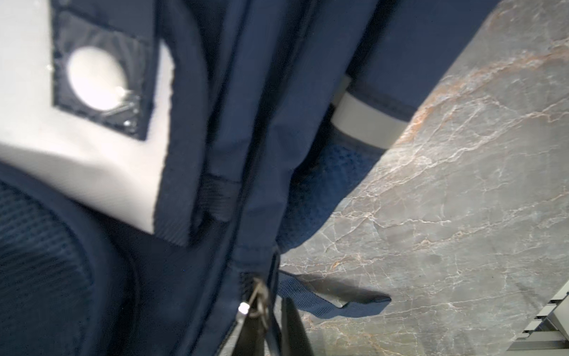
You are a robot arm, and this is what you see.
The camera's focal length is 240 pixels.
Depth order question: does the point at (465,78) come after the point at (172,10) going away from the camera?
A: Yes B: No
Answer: A: Yes
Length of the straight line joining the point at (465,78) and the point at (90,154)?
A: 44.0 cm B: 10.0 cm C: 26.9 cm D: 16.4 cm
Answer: D: 16.4 cm
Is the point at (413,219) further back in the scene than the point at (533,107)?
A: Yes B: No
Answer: A: Yes
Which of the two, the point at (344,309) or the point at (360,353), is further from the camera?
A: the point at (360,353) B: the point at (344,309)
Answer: A: the point at (360,353)
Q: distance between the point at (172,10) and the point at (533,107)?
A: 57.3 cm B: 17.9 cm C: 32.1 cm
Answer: B: 17.9 cm
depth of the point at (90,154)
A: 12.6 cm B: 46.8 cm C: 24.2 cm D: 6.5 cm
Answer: D: 6.5 cm
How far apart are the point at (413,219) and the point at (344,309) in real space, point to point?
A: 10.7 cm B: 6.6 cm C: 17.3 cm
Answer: A: 10.7 cm
